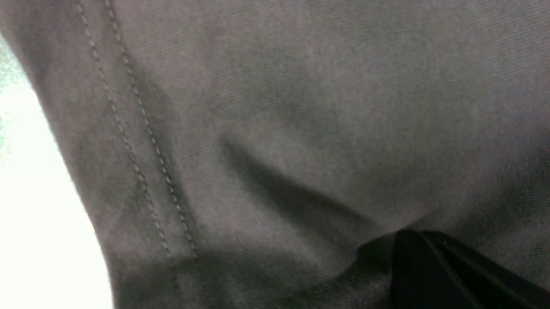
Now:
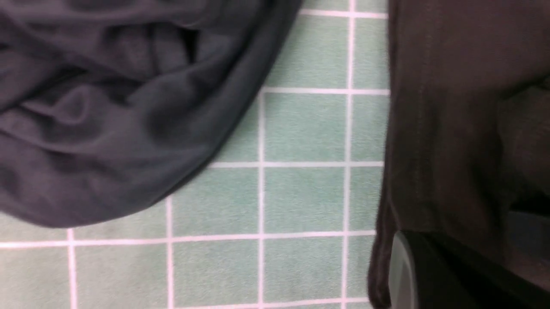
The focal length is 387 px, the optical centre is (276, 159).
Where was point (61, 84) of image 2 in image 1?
out of view
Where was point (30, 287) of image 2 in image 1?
out of view
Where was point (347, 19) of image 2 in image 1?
out of view
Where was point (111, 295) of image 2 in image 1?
out of view
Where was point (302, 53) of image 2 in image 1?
out of view
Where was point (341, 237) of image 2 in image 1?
out of view
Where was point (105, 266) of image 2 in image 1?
out of view
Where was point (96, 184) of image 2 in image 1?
out of view
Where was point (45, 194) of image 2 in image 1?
out of view
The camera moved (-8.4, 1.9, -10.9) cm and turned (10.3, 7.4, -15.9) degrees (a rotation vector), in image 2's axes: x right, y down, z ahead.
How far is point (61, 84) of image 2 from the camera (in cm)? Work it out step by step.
In image 1: out of view, so can't triangulate
Depth by eye ≈ 15.2 cm
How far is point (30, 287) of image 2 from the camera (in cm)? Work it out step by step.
In image 1: out of view, so can't triangulate
Depth by eye ≈ 19.0 cm
